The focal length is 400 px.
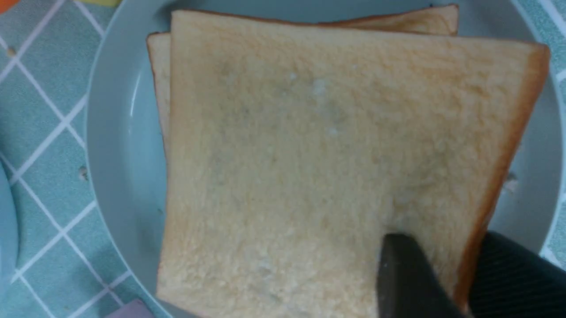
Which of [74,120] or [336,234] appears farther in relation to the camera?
[74,120]

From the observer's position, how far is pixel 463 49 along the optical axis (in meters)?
0.102

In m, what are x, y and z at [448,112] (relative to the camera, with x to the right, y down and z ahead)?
(0.041, -0.013, 0.102)

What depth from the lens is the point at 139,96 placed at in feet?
0.598

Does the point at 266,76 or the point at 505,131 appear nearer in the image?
the point at 505,131

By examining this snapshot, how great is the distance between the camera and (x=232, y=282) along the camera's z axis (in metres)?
0.135

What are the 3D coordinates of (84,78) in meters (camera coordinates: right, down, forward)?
(-0.099, -0.042, 0.198)

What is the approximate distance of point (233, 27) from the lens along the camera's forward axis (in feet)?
0.399

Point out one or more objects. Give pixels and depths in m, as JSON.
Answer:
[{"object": "empty plate", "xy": [116, 145], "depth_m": 0.185}, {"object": "top toast slice", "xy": [310, 168], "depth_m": 0.117}]

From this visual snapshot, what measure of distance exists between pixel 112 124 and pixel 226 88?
0.274 ft

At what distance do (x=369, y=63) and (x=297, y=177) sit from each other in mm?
38

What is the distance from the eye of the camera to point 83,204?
0.707 feet

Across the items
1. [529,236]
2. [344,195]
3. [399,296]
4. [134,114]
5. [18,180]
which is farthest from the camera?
[18,180]

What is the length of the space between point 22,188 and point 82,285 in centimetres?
6.4

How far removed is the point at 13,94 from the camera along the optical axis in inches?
8.32

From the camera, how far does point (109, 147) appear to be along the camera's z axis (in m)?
0.183

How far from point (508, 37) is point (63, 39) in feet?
0.638

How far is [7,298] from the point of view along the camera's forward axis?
0.810ft
